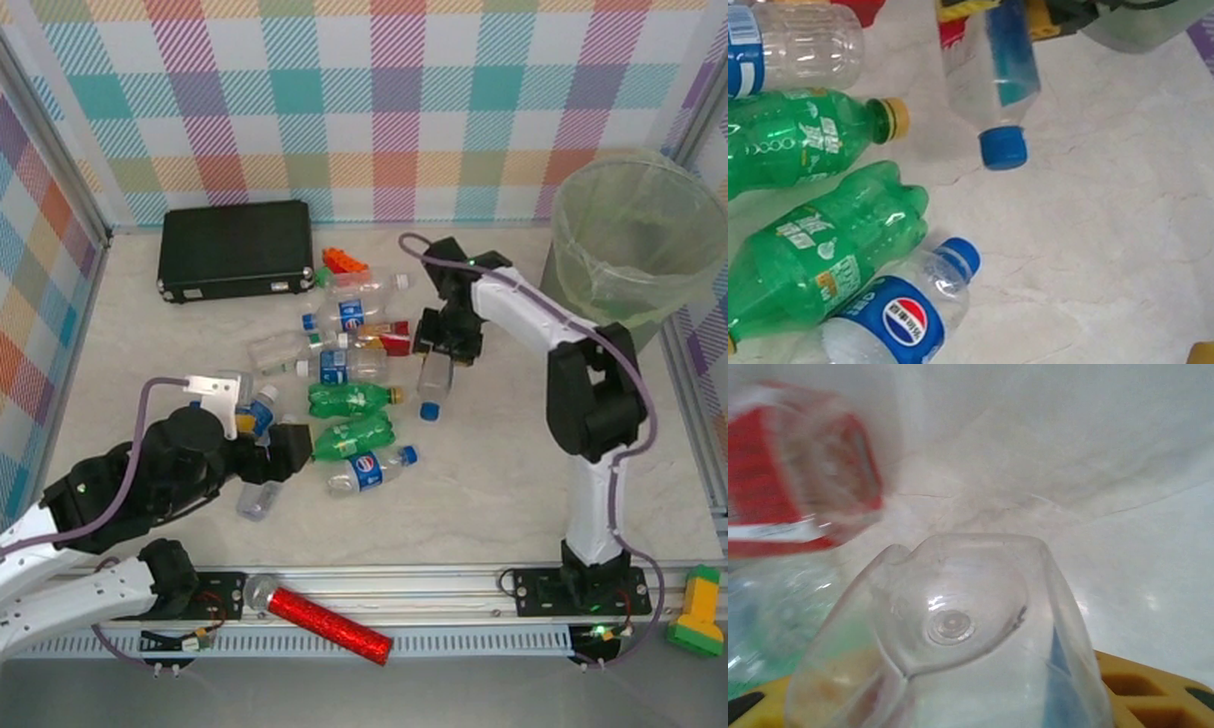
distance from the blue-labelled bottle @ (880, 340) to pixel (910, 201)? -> 8.8 cm.
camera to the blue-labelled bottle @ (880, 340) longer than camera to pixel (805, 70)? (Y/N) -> N.
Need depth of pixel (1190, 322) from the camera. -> 51.1 cm.
